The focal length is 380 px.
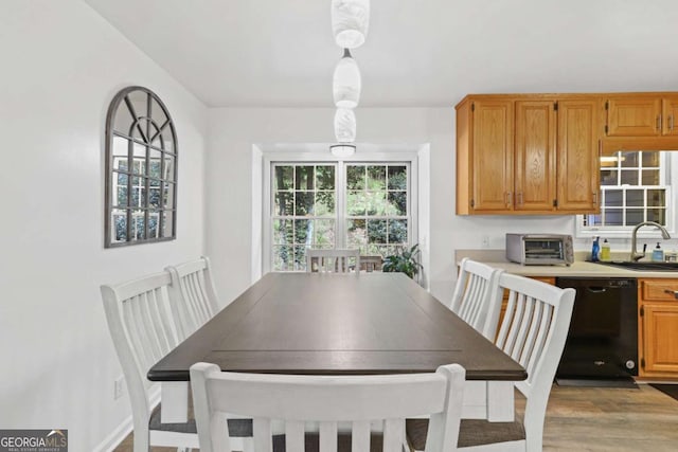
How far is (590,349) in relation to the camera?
9.43 ft

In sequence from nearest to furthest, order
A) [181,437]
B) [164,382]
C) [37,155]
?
[164,382] < [181,437] < [37,155]

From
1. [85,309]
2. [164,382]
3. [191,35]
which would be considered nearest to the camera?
[164,382]

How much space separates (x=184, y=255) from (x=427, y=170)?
233 cm

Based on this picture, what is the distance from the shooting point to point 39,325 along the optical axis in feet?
5.26

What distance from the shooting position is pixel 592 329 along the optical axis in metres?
2.86

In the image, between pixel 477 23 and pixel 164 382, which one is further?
pixel 477 23

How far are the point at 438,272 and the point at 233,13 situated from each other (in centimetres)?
266

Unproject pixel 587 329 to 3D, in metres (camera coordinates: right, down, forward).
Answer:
(1.86, 0.78, 2.86)

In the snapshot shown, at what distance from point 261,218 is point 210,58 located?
1.87m

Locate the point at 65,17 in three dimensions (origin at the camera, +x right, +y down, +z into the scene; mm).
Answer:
(-1266, -965, 1763)

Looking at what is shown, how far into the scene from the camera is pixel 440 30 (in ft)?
7.04

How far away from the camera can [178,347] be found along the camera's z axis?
115 cm

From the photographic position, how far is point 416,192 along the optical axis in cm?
419

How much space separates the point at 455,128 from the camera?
11.8ft

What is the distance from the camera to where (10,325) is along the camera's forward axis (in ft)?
4.79

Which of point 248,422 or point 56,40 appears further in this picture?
point 56,40

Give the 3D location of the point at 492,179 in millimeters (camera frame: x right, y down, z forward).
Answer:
(1301, -396, 3242)

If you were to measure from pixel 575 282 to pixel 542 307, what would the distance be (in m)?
1.74

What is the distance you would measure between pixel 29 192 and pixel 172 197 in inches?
52.0

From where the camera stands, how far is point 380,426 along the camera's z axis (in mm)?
1251

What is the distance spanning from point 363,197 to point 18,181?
10.4ft
